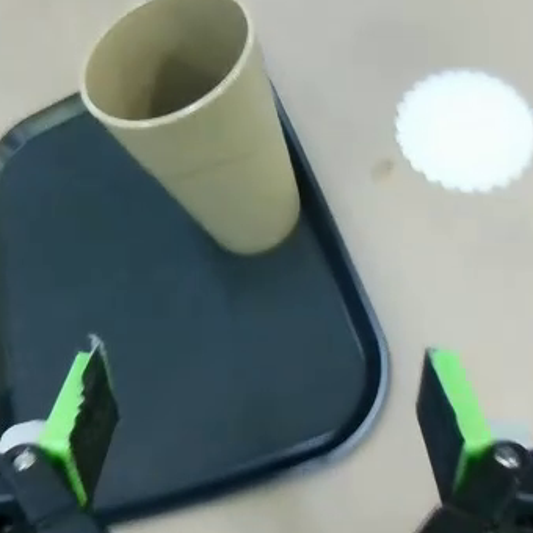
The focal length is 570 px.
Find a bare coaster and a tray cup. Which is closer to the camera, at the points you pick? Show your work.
Bare coaster: at (466, 130), depth ≈ 37.3 cm
Tray cup: at (198, 115), depth ≈ 22.8 cm
Depths: 22.8 < 37.3
Answer: tray cup
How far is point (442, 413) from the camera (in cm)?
11.7
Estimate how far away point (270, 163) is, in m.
0.294
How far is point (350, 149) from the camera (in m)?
0.389
